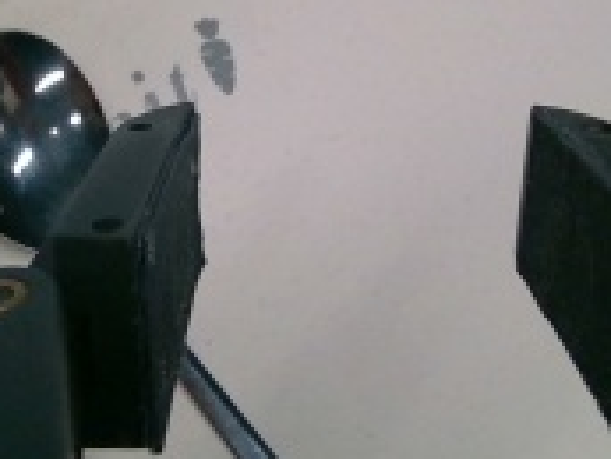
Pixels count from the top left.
(1) Am I right that pixel (x=588, y=248) is closer to the camera than pixel (x=210, y=104), or not? Write 1 for yes and 0 for no.
Solution: 1
(2) How much farther from the camera is pixel (x=450, y=54) than pixel (x=241, y=188) in mm? Number only.
Solution: 33
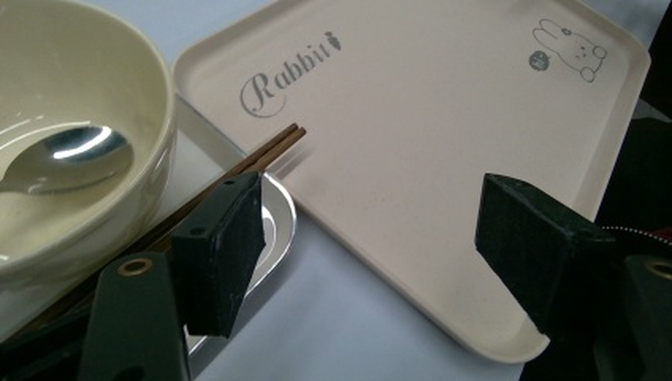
(3) Am I right that pixel (x=387, y=19) is closer to the camera than pixel (x=126, y=140), or not? Write 1 for yes and 0 for no.
Solution: 0
(4) How much farther from the camera is pixel (x=118, y=146) than pixel (x=121, y=235) in mm? Number only.
Solution: 42
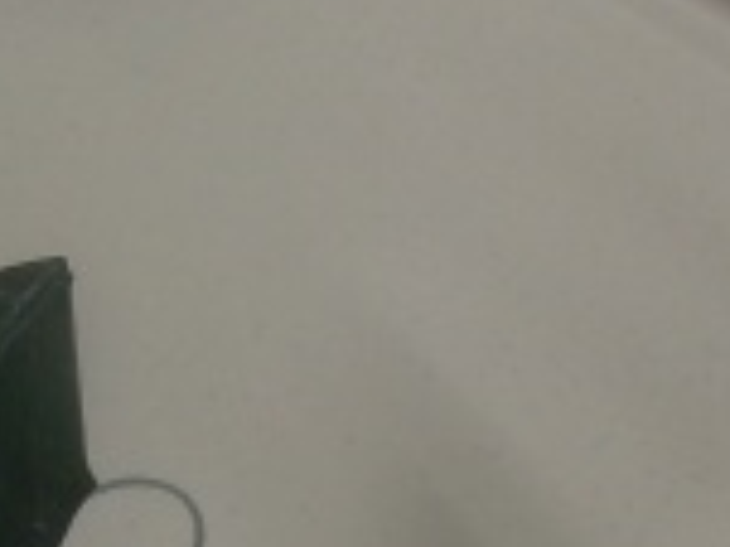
(5) Am I right that pixel (x=674, y=7) is closer to the camera than pixel (x=655, y=283), or not? Write 1 for yes and 0 for no.
Solution: 0
(6) How much farther from the camera is pixel (x=200, y=263) than pixel (x=389, y=544) in mm? Number only.
Solution: 38
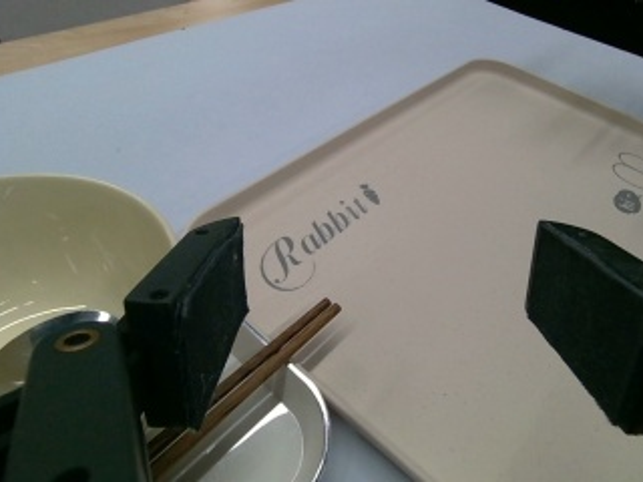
(7) Am I right that pixel (x=414, y=384) is closer to the camera than pixel (x=213, y=229), or not? Write 1 for yes and 0 for no.
Solution: 0
(8) How much farther from the camera is pixel (x=435, y=364) than pixel (x=181, y=312) in mm? Number only.
Solution: 131
